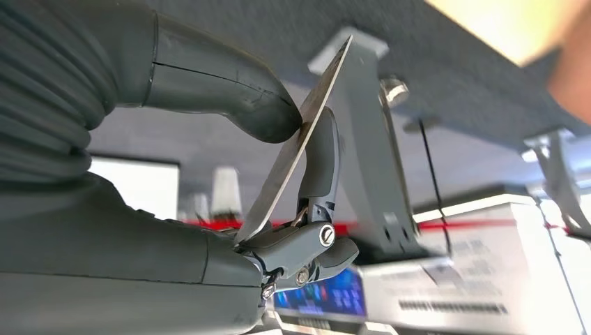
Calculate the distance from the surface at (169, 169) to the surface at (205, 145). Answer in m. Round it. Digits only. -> 0.5
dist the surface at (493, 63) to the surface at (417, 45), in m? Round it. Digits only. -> 0.6
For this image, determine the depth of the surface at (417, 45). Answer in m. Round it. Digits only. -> 1.5
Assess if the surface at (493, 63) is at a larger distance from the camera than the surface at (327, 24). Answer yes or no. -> Yes.
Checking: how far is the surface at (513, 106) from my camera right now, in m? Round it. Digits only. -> 2.2
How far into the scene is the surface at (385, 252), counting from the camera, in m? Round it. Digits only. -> 1.1
